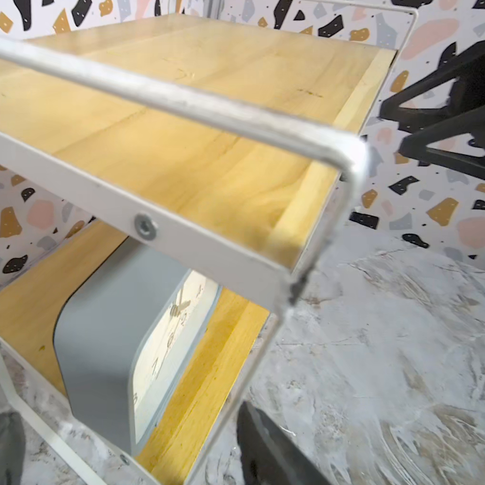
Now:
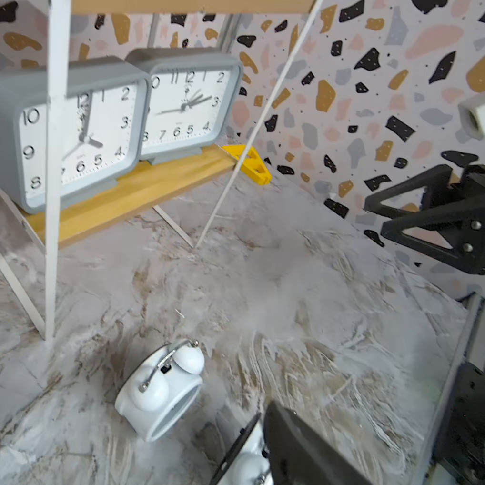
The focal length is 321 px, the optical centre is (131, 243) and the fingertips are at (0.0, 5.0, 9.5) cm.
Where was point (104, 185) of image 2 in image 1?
[196, 344]
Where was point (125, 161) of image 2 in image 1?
[206, 297]
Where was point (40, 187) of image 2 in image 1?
[144, 409]
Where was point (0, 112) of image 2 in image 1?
[97, 369]
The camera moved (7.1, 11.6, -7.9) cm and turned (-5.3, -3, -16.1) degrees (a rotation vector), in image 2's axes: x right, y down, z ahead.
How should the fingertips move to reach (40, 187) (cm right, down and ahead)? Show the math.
Match in image 1: (144, 409)
Lens distortion: small
With the camera's turn undone = (144, 409) rotated by (5.3, 3, 16.1) degrees = (119, 373)
Shift in y = 373 - 187 = 186 px
Pixels from centre = 373 - 243 = 130 px
Depth = (focal length * move down - pixels from centre * move ahead) / shift = (321 * 11.6 - 130 * (-7.9)) / 186 = (3723.6 - (-1027)) / 186 = 4750.6 / 186 = 25.5 cm
Right of the camera ~ -7.3 cm
Down from the camera ~ -4.2 cm
Offset = (right, down, depth) - fingertips = (-7.3, -4.2, 25.5) - (0.0, 5.0, 9.5) = (-7.3, -9.2, 16.0) cm
Between the fingers? no
